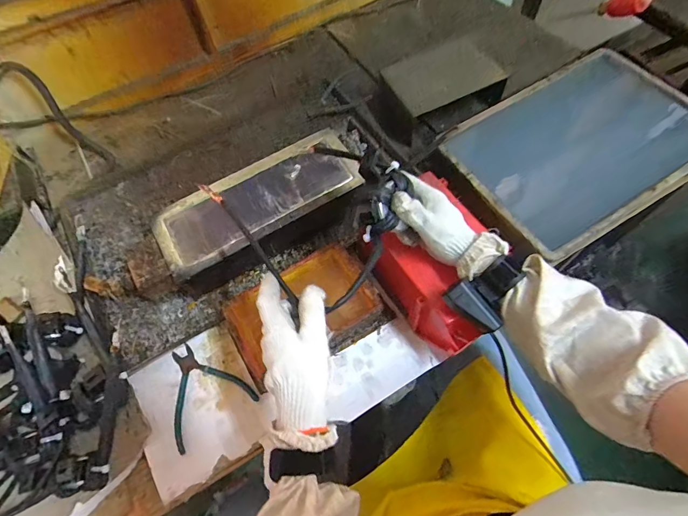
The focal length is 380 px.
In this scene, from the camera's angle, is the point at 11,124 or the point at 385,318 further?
the point at 11,124

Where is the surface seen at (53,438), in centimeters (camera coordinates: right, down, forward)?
(-39.4, 24.4, 51.9)

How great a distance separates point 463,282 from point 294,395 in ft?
0.770

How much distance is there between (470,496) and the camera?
49.7cm

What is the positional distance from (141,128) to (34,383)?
1.887 feet

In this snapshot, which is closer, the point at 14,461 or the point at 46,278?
the point at 14,461

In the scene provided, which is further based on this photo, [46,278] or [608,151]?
[608,151]

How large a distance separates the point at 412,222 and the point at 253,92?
63.1cm

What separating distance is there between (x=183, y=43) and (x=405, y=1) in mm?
582

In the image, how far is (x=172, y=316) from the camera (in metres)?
0.627

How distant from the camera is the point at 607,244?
1.524m

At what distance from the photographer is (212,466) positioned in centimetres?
52.1

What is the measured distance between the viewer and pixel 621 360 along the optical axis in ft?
1.201

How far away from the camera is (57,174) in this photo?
825 millimetres

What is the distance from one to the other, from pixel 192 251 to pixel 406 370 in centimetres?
37.4

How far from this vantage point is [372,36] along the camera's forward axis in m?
1.001

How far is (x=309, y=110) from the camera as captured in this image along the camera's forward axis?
827mm

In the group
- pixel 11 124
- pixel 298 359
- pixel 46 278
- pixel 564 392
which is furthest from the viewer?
pixel 11 124

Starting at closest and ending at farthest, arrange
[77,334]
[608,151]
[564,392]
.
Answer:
[564,392], [77,334], [608,151]

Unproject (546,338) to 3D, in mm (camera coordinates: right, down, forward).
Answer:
(210, 84, 397)

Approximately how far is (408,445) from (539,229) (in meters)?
1.362

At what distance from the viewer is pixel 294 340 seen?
370 mm

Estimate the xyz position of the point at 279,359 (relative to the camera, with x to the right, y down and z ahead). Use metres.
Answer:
(-0.061, 0.095, 0.359)
